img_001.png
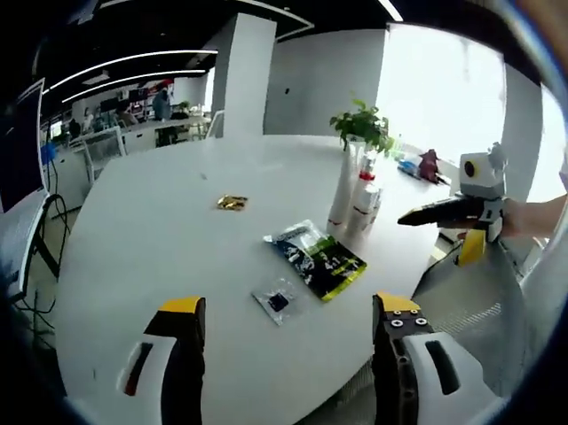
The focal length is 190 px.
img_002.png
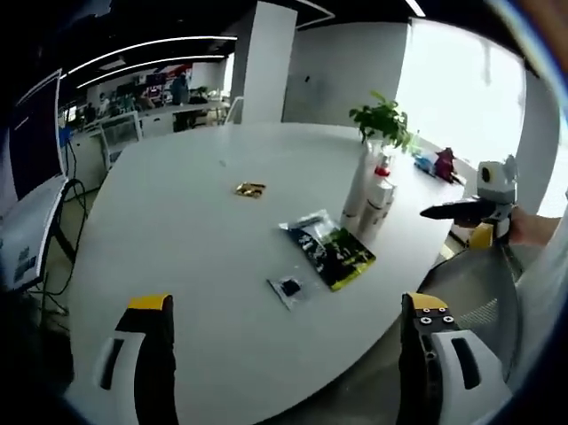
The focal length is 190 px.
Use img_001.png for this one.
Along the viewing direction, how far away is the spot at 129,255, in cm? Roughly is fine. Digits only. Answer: 24
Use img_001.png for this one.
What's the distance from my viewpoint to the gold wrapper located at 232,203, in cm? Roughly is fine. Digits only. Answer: 43
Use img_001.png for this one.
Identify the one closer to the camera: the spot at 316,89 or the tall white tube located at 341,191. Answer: tall white tube located at 341,191
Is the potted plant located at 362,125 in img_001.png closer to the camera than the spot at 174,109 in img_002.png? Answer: Yep.
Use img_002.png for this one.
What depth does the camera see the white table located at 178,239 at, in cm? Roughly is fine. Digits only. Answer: 29
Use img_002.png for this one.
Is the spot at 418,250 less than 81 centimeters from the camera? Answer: Yep.
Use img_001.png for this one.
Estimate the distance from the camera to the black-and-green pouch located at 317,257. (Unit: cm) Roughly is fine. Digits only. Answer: 31
